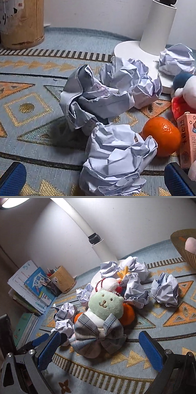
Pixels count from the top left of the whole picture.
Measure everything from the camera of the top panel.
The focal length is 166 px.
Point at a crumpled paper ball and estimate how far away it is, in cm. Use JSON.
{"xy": [117, 164], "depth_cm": 9.9}
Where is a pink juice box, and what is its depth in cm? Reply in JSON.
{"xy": [194, 138], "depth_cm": 14.4}
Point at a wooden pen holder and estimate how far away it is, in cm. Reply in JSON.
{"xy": [22, 16], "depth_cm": 23.4}
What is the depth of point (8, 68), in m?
0.24
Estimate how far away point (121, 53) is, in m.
0.27
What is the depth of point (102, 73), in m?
0.21
